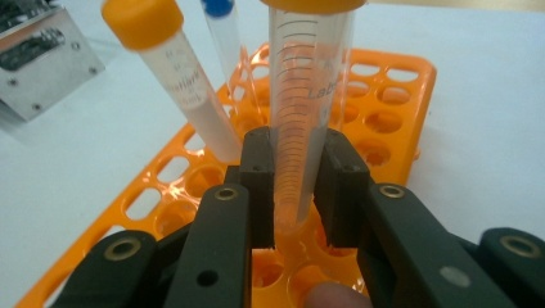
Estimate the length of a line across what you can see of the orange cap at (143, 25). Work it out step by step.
Physical size ≈ 2.0 cm
Edge pixels: (108, 25), (180, 25)
Size in the image = 180 − 108 = 72 px
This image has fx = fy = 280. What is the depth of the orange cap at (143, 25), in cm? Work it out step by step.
Depth = focal length × physical size / size in the image = 280 × 2.0 / 72 = 7.8 cm
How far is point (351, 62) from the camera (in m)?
0.181
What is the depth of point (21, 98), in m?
0.276
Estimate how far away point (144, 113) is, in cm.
26.4
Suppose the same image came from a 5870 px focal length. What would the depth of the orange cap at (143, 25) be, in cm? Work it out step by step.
Depth = focal length × physical size / size in the image = 5870 × 2.0 / 72 = 163.1 cm
